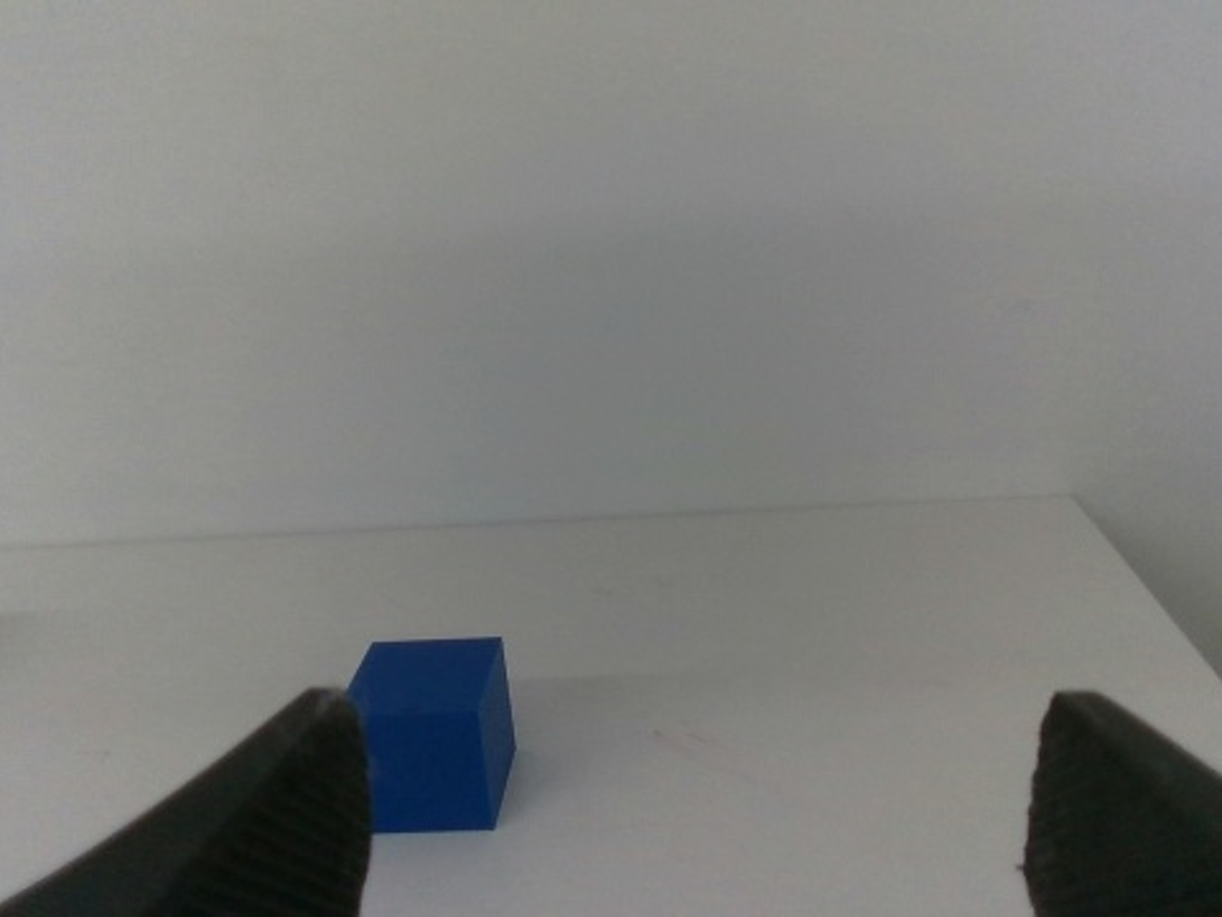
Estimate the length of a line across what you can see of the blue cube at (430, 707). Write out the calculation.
True span ≈ 6.8 cm
Edges: (428, 640), (436, 828)
Span in the image = √((436 − 428)² + (828 − 640)²) = 188 px
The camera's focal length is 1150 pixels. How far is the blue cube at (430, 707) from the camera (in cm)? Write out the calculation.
Depth = focal length × true span / span in the image = 1150 × 6.8 / 188 = 41.6 cm
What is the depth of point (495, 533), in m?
0.670
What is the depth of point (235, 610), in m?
0.595
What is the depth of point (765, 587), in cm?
58.0
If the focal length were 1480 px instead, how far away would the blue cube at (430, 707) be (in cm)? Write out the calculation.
Depth = focal length × true span / span in the image = 1480 × 6.8 / 188 = 53.5 cm
